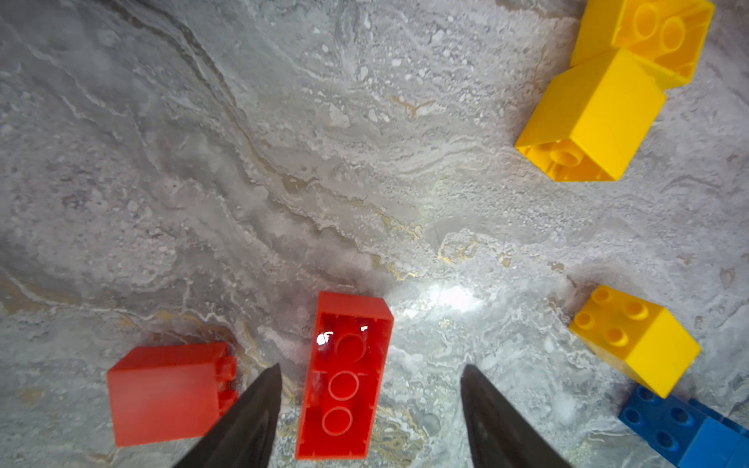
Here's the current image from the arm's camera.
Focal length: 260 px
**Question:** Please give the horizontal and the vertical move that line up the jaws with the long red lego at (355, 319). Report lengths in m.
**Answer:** 0.006 m left, 0.006 m up

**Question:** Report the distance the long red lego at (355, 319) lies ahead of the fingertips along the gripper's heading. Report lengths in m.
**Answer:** About 0.023 m

